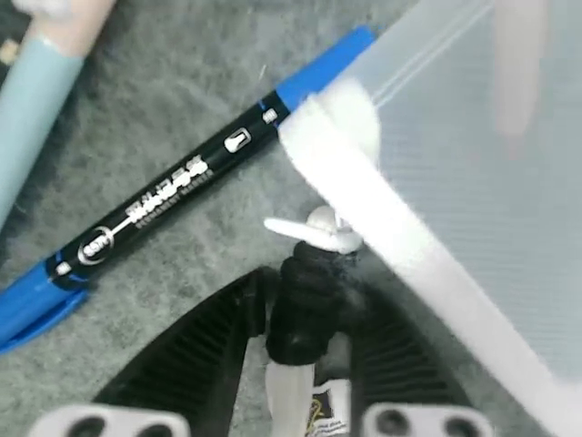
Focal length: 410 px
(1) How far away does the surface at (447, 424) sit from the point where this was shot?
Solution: 3.0 inches
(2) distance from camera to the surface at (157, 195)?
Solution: 4.0 inches
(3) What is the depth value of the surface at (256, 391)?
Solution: 5.1 inches
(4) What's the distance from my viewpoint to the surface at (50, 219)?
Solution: 4.4 inches
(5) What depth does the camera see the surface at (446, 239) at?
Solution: 4.6 inches
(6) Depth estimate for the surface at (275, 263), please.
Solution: 4.6 inches
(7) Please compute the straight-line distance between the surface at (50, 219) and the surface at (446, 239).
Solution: 4.3 inches
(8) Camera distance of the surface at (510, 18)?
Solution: 3.9 inches
